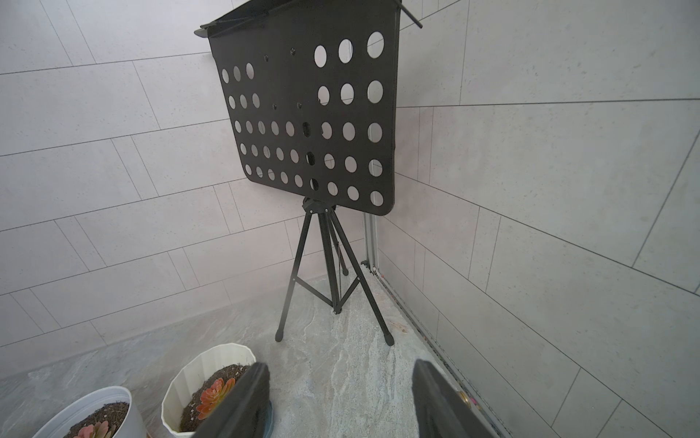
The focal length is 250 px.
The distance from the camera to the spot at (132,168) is 55 centimeters.
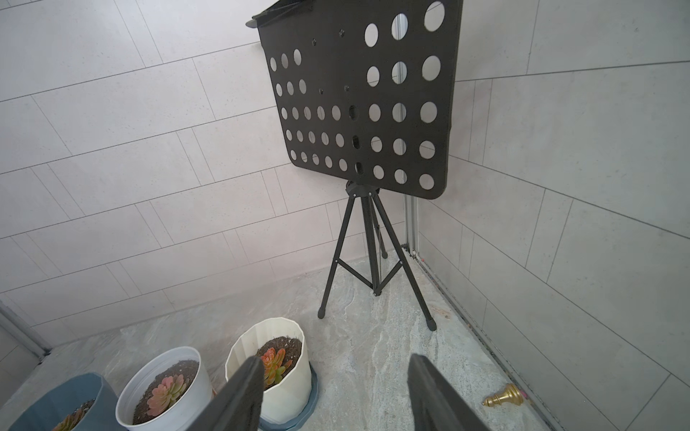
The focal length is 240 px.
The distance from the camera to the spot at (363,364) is 49 centimeters.
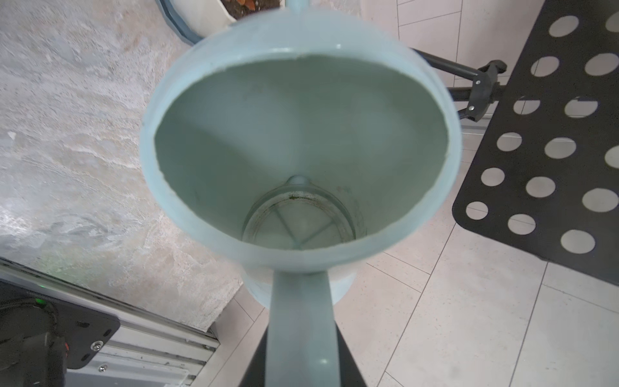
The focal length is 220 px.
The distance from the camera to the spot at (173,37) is 28 centimeters.
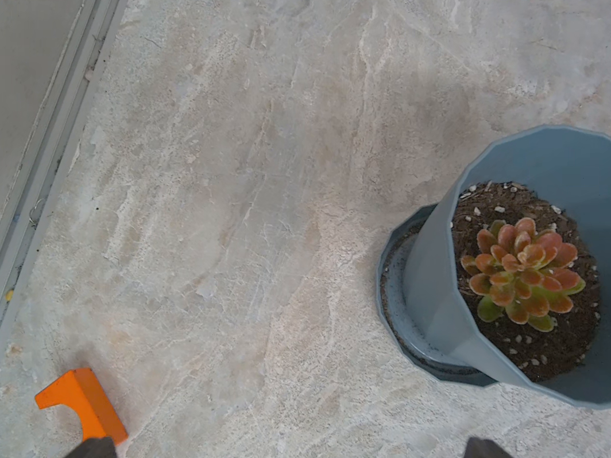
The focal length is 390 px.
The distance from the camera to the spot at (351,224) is 33 centimeters.
